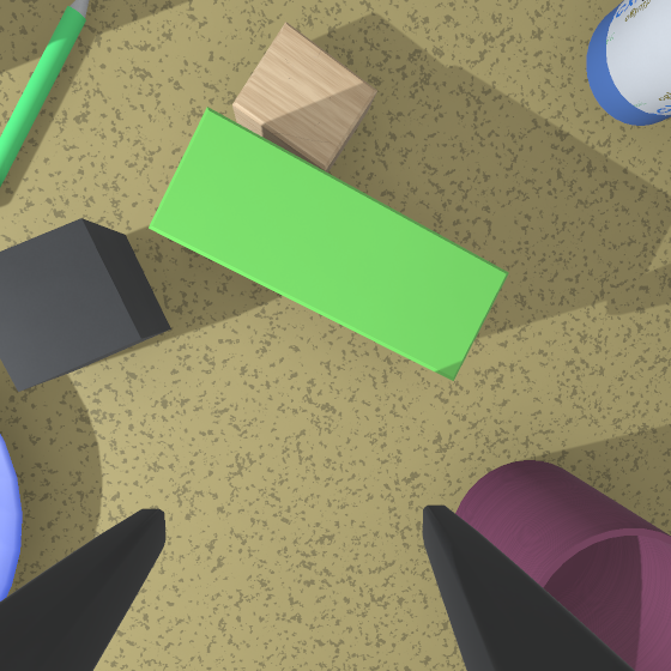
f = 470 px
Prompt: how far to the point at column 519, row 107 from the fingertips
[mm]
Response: 228

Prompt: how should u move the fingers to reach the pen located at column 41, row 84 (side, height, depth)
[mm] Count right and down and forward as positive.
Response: [-117, -153, +98]

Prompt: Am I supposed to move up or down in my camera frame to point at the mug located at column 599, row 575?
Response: down

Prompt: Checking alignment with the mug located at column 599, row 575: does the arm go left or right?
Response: right

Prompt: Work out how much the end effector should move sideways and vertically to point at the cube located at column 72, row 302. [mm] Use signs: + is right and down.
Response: [-87, -58]

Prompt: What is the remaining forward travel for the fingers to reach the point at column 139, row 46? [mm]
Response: 110

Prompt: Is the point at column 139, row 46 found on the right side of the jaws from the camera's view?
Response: No.

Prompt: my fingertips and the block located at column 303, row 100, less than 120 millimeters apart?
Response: No.

